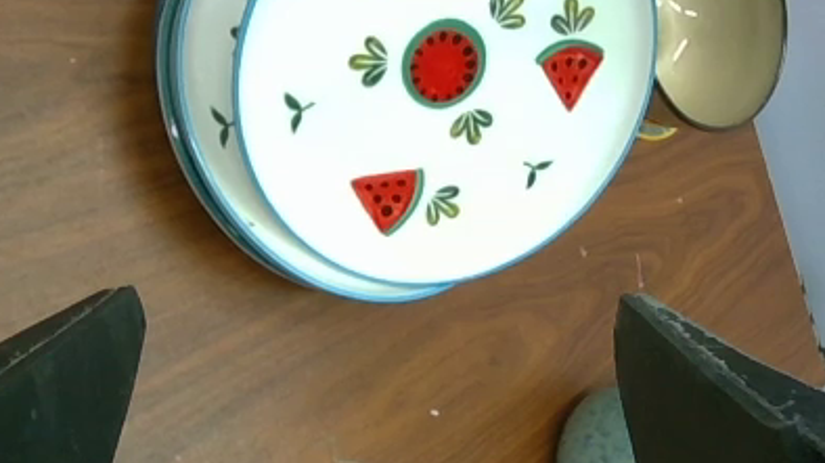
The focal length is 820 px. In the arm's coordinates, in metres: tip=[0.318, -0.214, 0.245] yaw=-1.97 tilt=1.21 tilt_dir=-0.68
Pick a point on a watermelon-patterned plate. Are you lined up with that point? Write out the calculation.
Watermelon-patterned plate: pixel (451, 32)
Spot straight below the gripper: (40, 362)
Error right in the image ≈ 0.132 m
Error up in the image ≈ 0.147 m
Image right, in the arm's axes = (cos(yaw), sin(yaw)) = (cos(-1.97), sin(-1.97)) = (-0.389, -0.921)
Image up, in the arm's axes = (-sin(yaw), cos(yaw)) = (0.921, -0.389)
Move = error right × image right + error up × image up = 0.132 × (-0.389, -0.921) + 0.147 × (0.921, -0.389) = (0.084, -0.179) m
Target = tip + move = (0.318, -0.214) + (0.084, -0.179) = (0.402, -0.393) m
Length of the move = √(0.084² + (-0.179)²) = 0.198 m
Lined up (within 0.02 m)? 0.198 ≥ 0.02, so no
